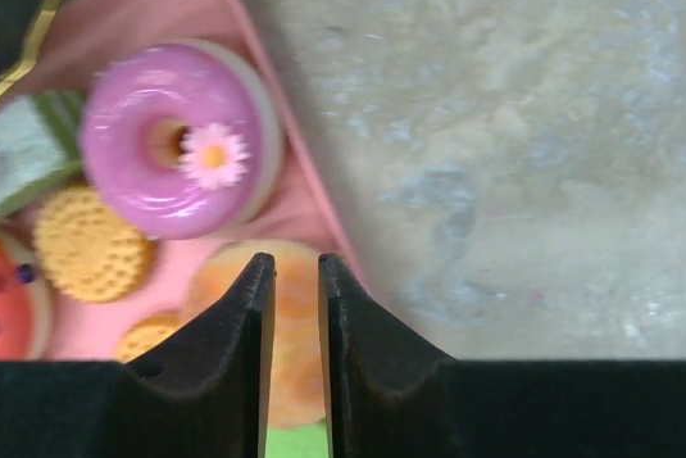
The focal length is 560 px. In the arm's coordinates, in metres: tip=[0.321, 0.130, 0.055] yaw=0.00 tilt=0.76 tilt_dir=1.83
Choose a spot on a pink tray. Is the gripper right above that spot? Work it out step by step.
Pink tray: at (164, 1)
Spot straight below the gripper: (327, 230)
Error right in the picture ≈ -0.063 m
Error up in the picture ≈ 0.081 m
Picture right, in the arm's axes = (cos(yaw), sin(yaw)) = (cos(0.00), sin(0.00)) = (1.000, 0.000)
Picture up, in the arm's axes = (-sin(yaw), cos(yaw)) = (0.000, 1.000)
Move = error right × picture right + error up × picture up = -0.063 × (1.000, 0.000) + 0.081 × (0.000, 1.000) = (-0.063, 0.081) m
Target = tip + move = (0.321, 0.130) + (-0.063, 0.081) = (0.258, 0.211) m
Length of the move = √((-0.063)² + 0.081²) = 0.103 m
Lined up (within 0.02 m)? 0.103 ≥ 0.02, so no
